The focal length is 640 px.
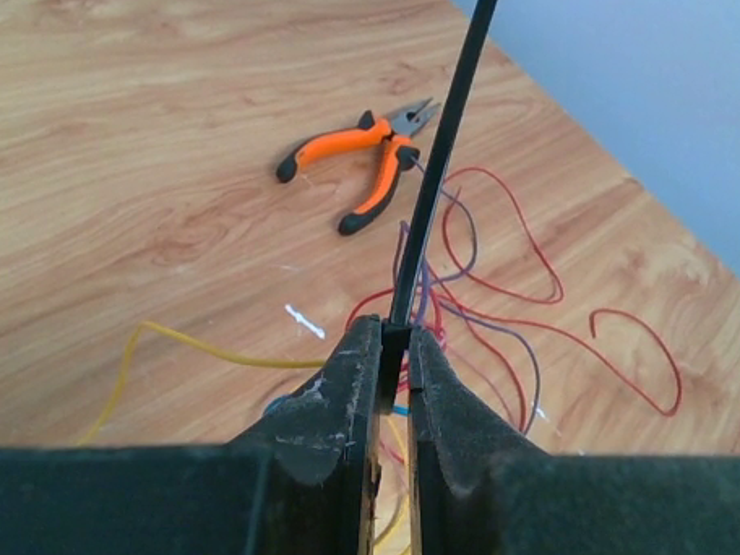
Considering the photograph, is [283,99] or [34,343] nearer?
[34,343]

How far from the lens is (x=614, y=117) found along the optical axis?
623 millimetres

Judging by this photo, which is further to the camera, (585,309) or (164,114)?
(585,309)

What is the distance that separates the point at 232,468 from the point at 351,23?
529mm

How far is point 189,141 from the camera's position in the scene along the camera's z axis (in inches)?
14.57

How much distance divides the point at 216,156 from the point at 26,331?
148mm

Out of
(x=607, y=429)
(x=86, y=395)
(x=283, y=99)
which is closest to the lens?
(x=86, y=395)

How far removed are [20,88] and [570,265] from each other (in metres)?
0.360

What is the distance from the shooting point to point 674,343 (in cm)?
44.5

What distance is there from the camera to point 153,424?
0.882ft

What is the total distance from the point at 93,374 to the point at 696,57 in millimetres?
554

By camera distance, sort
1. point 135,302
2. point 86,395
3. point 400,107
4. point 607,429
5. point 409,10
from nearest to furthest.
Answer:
point 86,395 < point 135,302 < point 607,429 < point 400,107 < point 409,10

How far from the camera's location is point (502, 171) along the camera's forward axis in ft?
1.586

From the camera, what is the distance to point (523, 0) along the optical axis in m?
0.643

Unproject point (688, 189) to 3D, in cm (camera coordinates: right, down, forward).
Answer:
(31.0, -8.6, 60.0)

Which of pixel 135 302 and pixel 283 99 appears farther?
pixel 283 99

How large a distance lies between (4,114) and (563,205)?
37.8cm

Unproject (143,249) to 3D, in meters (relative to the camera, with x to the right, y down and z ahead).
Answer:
(-0.112, -0.014, 0.316)

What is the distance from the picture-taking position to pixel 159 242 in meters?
0.322

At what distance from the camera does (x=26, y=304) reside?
27.6cm

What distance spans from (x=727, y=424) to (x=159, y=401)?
0.363 m

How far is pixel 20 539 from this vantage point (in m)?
0.033

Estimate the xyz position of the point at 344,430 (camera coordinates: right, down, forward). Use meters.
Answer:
(-0.003, 0.021, 0.088)
